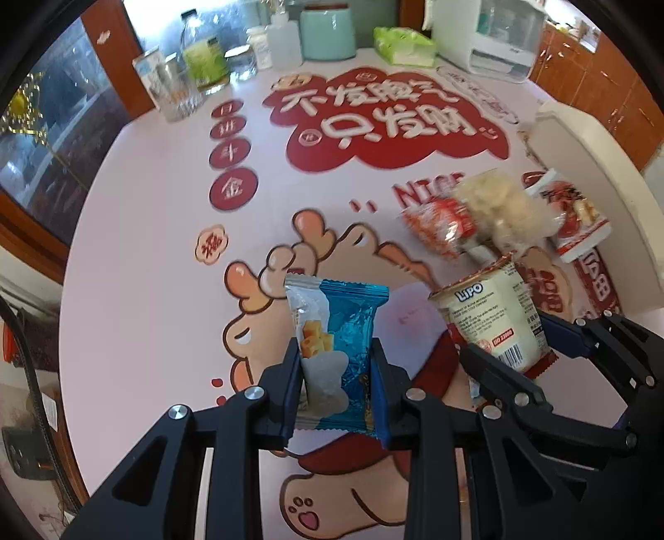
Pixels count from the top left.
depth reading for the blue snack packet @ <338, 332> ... 4.3 inches
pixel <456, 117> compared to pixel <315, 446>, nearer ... Pixel <315, 446>
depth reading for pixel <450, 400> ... 6.1 inches
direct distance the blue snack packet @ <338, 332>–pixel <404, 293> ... 3.7 inches
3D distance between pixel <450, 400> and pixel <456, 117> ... 13.9 inches
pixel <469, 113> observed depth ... 11.1 inches
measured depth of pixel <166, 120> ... 12.6 inches
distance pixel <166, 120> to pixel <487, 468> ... 21.9 inches
